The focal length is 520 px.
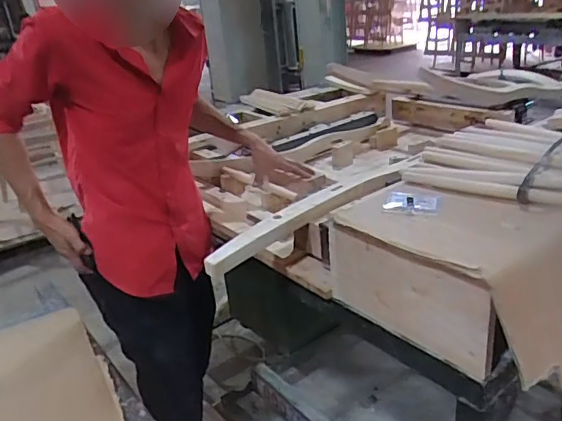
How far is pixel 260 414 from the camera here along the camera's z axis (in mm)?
1802

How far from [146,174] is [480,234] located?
67.0 cm

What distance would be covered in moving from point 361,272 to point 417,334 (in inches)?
5.48

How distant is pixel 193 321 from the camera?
1.190 m

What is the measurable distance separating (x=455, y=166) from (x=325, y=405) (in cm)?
113.8

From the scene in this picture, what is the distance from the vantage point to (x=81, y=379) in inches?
42.89

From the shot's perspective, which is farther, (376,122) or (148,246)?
(376,122)

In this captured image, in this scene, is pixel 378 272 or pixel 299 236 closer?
pixel 378 272

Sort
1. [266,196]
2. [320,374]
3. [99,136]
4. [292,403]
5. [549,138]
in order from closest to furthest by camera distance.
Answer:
[549,138] < [99,136] < [266,196] < [292,403] < [320,374]

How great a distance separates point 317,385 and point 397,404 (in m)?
0.290

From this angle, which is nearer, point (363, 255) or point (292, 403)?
point (363, 255)

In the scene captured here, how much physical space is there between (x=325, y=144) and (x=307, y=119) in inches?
5.13

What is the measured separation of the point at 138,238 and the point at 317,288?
394 mm

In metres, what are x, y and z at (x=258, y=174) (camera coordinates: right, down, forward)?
(-0.058, -0.094, 1.337)

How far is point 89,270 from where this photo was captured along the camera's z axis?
1142 mm

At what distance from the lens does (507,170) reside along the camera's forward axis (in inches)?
35.07

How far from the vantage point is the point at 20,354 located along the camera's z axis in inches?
45.82

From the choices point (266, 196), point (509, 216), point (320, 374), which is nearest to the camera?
point (509, 216)

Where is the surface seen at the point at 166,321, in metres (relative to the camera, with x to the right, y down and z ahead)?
(-0.250, 0.245, 1.155)

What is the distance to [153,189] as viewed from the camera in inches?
43.52

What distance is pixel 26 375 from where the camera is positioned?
3.665 ft

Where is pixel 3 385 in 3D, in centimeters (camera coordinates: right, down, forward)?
(-57.0, 36.1, 110.4)

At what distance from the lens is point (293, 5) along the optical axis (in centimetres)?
179.6
